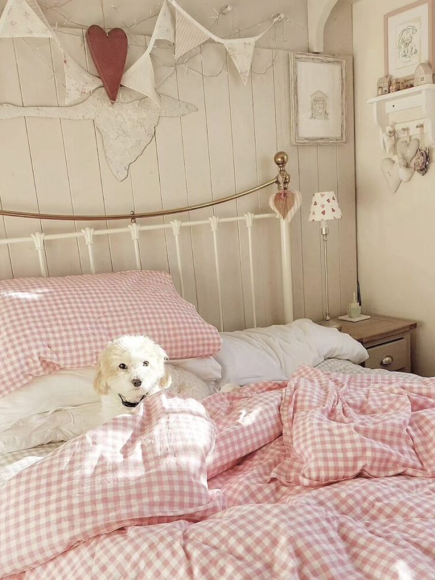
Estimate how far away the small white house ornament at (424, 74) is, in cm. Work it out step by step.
Opposite edges: (423, 62), (423, 85)
Real span ~ 9.2 cm
Apparent span = 85 - 62 = 23 px
Focal length ~ 520 px
Distance from the camera = focal length * real span / apparent span = 520 * 9.2 / 23 = 208.0 cm
